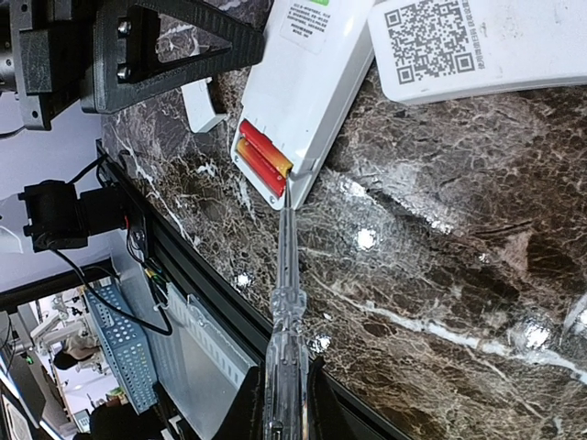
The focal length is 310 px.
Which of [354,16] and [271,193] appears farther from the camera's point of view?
[271,193]

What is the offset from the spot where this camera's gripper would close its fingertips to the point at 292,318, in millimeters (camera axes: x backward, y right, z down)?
(-2, 2, -21)

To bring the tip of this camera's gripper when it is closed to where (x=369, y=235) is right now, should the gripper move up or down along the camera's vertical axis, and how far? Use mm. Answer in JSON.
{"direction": "up", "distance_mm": 45}

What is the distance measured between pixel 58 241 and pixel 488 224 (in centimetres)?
41.1

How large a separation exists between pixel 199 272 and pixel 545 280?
260 mm

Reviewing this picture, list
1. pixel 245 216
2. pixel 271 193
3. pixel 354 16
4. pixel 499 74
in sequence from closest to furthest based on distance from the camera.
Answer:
pixel 499 74 → pixel 354 16 → pixel 271 193 → pixel 245 216

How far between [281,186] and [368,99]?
5.6cm

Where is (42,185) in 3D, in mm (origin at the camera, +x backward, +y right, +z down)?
(-309, -301, -43)

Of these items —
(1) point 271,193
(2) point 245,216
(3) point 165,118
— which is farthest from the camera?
(3) point 165,118

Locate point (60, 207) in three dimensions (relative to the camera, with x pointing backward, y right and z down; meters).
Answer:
(-0.318, -0.276, -0.016)

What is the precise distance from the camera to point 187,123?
232 mm

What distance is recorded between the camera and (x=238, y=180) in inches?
7.81

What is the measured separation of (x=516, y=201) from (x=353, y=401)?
0.15 m

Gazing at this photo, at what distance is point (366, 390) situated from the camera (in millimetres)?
160

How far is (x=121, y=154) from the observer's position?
1.298 feet

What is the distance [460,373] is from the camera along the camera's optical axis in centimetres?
11.4

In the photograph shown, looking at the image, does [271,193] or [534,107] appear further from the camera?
[271,193]

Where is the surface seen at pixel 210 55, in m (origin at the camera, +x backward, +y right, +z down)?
(-0.130, -0.034, -0.077)

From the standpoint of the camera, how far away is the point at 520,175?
0.274ft

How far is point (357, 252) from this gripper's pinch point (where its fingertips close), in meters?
0.07

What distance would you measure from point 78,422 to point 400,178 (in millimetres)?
3646

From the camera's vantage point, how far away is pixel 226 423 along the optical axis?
61 mm

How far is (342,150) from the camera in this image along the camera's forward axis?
0.446 feet

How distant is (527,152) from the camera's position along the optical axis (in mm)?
80

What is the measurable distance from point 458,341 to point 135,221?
37.2cm

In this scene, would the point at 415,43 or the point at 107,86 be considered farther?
the point at 107,86

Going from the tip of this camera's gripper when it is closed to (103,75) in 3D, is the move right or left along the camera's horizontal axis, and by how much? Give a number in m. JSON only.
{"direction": "left", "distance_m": 0.081}
